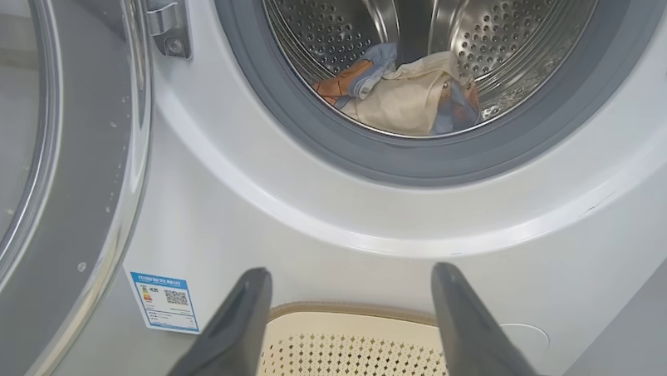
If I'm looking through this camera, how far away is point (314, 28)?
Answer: 23.6 inches
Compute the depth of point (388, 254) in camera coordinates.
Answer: 16.0 inches
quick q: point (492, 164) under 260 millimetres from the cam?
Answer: no
